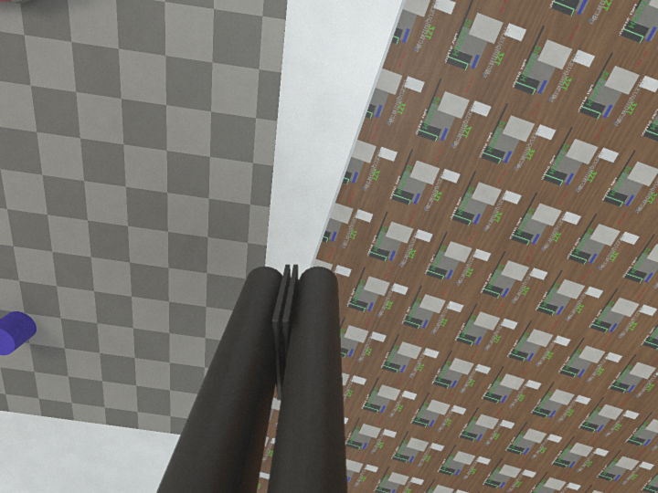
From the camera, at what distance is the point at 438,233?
105.7cm

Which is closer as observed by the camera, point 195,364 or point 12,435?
point 195,364

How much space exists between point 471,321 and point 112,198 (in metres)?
1.070

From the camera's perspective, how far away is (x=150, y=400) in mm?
334

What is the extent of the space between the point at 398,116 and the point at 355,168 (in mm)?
160

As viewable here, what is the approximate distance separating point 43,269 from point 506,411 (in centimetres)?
133.8

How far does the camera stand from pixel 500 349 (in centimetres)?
118.0

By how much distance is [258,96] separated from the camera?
0.798 feet

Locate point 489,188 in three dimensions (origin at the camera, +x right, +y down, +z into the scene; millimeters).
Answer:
(405, -147, 1009)

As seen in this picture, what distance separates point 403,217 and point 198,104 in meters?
0.845

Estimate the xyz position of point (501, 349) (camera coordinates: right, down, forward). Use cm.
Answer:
(50.9, 30.4, 118.0)

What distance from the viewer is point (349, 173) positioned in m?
1.009

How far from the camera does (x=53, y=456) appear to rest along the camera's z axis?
0.363 m

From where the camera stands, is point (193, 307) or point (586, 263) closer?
point (193, 307)

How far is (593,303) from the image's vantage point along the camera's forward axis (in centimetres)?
111.4

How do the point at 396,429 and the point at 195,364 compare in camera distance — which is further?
the point at 396,429

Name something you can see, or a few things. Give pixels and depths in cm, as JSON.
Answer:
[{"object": "cylinder", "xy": [15, 331], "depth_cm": 29.2}]

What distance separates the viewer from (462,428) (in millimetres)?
1295
